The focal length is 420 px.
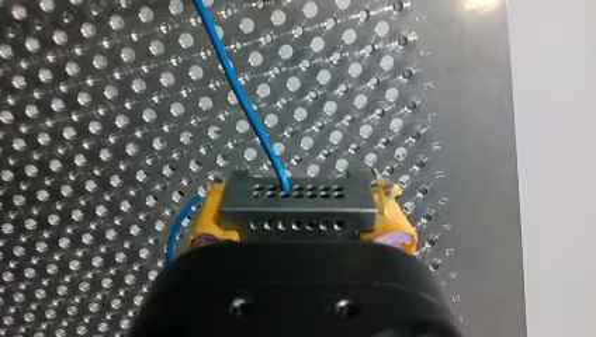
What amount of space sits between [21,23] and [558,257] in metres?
0.45

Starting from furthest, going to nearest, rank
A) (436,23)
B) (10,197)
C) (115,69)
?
(10,197), (115,69), (436,23)

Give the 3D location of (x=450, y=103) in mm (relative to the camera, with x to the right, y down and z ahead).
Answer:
(106, -54, 298)

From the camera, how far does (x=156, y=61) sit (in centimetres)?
30.1

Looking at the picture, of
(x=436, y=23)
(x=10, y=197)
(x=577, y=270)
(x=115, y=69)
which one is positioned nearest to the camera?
(x=436, y=23)

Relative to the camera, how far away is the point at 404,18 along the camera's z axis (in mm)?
282

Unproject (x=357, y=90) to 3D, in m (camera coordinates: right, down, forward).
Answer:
(0.041, -0.063, 0.299)

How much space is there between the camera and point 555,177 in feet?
1.09

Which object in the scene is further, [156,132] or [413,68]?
[156,132]

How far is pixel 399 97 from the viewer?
11.75 inches

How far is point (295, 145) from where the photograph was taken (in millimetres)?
315

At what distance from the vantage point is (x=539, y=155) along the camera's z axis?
32.5 centimetres

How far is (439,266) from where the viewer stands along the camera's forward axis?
1.116ft

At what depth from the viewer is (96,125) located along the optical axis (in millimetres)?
319

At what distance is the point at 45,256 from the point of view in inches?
14.07

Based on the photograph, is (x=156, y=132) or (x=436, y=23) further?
(x=156, y=132)

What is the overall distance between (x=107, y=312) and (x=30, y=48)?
0.22 m

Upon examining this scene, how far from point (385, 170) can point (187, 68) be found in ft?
0.53

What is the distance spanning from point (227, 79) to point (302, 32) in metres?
0.06

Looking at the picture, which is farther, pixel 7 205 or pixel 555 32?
pixel 7 205

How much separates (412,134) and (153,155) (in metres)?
0.19

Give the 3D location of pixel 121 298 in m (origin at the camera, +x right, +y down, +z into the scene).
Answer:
(-0.154, 0.102, 0.368)

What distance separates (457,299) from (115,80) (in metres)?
0.32
